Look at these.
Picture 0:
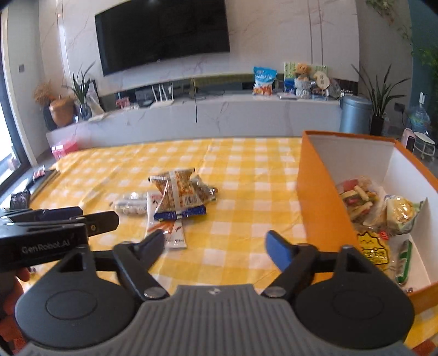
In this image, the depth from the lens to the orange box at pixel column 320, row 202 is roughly 8.9 inches.
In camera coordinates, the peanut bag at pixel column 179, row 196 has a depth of 12.4 inches.
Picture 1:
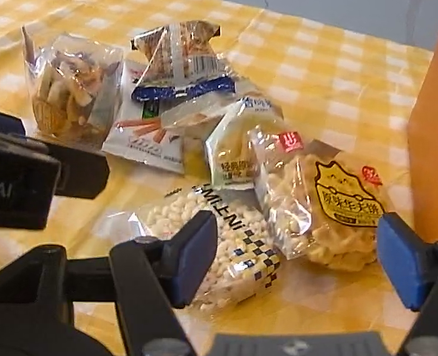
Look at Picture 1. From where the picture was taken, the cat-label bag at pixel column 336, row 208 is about 10.1 inches away.
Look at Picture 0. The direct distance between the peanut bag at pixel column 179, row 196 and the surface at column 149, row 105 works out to 62.1 inches.
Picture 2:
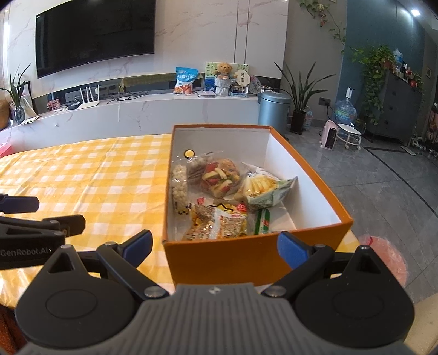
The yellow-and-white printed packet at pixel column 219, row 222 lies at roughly 10.2 inches from the camera.
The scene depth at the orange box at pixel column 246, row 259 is 7.9 inches.
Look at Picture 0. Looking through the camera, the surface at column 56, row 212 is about 6.7 inches away.
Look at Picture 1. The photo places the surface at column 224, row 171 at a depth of 11.4 inches.
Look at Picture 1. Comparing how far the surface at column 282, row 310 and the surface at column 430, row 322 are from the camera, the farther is the surface at column 282, row 310.
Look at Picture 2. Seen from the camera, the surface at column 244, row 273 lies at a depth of 8.6 inches.
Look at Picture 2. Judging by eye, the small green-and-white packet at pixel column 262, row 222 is 12.5 inches from the camera.
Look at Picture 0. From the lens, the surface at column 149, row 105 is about 64.0 inches away.
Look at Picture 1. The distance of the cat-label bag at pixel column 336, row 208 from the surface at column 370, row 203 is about 1.4 inches.
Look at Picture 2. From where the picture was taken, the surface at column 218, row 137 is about 16.7 inches away.
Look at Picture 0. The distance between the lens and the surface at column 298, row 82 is 55.2 inches.
